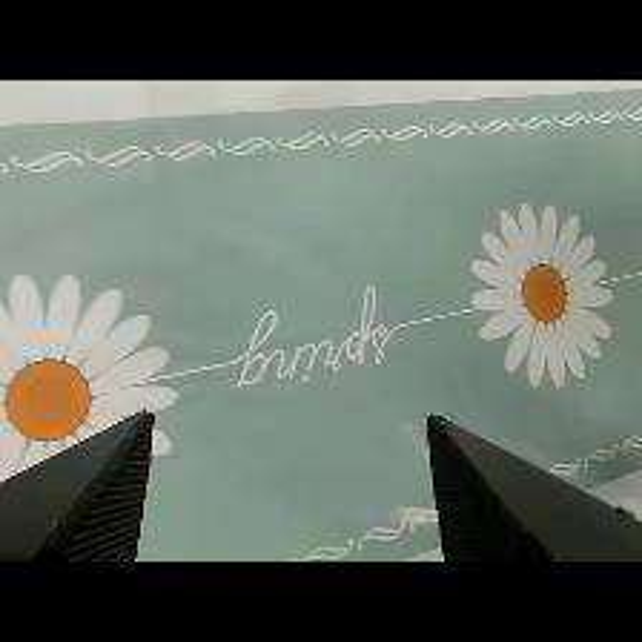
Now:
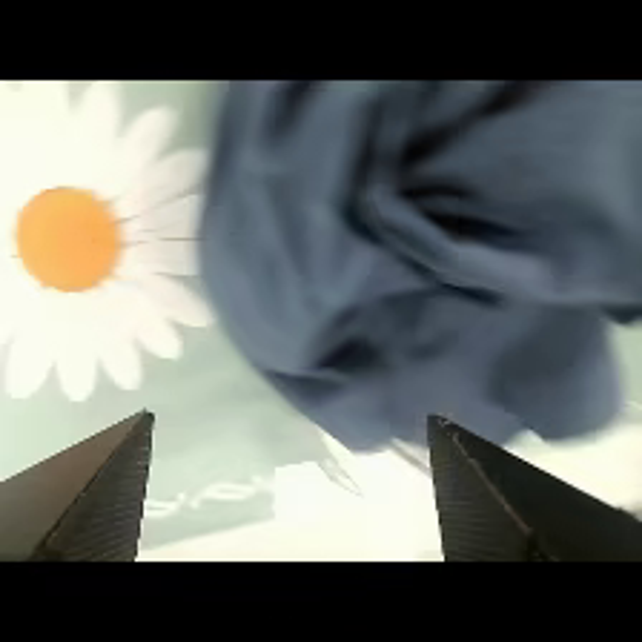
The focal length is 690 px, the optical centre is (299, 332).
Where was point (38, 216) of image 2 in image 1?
[21, 388]
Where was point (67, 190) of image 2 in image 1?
[41, 365]
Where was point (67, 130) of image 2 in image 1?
[36, 322]
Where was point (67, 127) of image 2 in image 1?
[36, 320]
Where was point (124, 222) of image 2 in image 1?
[88, 381]
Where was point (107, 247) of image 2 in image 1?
[77, 403]
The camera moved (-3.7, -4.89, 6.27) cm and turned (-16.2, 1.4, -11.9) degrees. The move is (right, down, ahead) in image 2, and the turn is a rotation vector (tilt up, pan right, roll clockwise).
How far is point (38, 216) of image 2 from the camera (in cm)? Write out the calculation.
Same point in image 1: (21, 388)
Lens distortion: small
Without the rotation = (21, 388) rotated by (16.2, -1.4, 11.9) degrees = (8, 128)
Disparity in y = 128 − 216 = -88 px
Pixels from centre = 128 − 332 = -204 px
Depth = (focal length × move down − pixels from centre × move ahead) / disparity = (690 × (-4.89) − (-204) × 6.27) / (-88) = (-3374.1 − (-1279.08)) / (-88) = -2095.02 / (-88) = 23.8 cm
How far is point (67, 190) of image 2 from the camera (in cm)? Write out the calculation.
Same point in image 1: (41, 365)
Lens distortion: small
Without the rotation = (41, 365) rotated by (16.2, -1.4, 11.9) degrees = (31, 108)
Disparity in y = 108 − 190 = -82 px
Pixels from centre = 108 − 332 = -224 px
Depth = (focal length × move down − pixels from centre × move ahead) / disparity = (690 × (-4.89) − (-224) × 6.27) / (-82) = (-3374.1 − (-1404.48)) / (-82) = -1969.62 / (-82) = 24.0 cm
